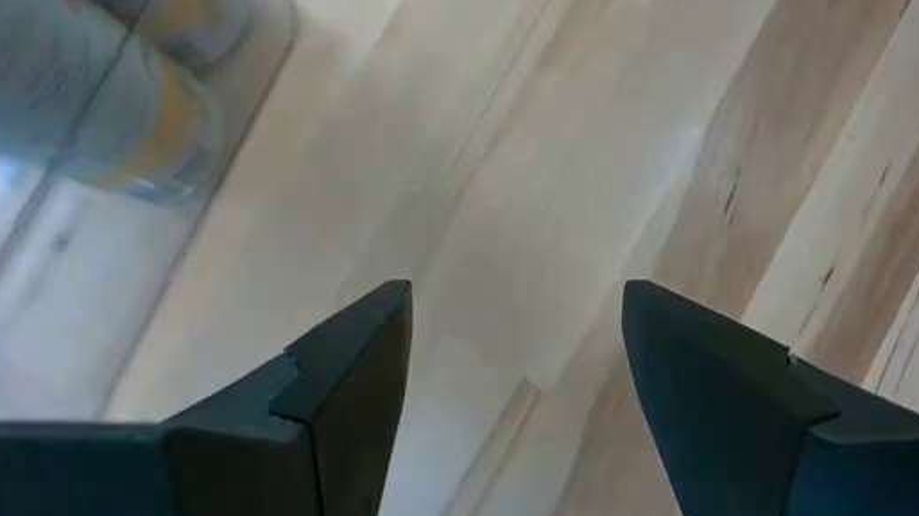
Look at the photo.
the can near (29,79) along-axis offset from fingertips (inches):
2
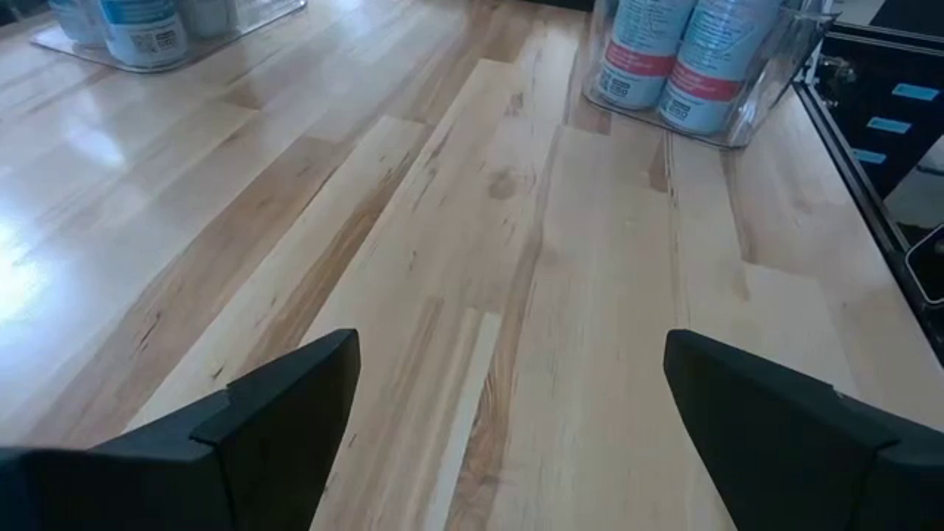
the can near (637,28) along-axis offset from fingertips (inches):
12
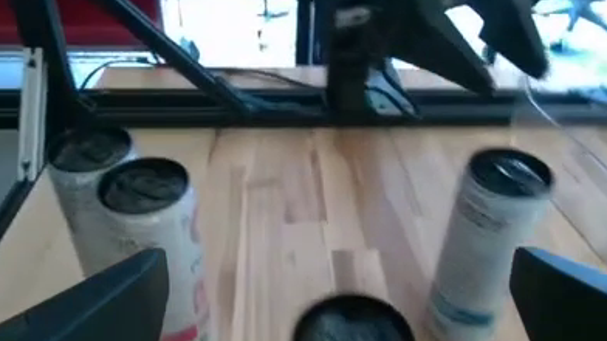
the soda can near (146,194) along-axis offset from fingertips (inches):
7
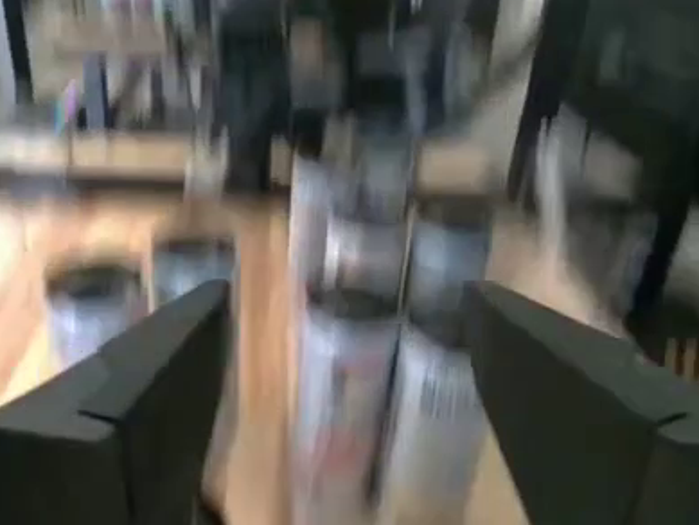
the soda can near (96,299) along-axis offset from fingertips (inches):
7
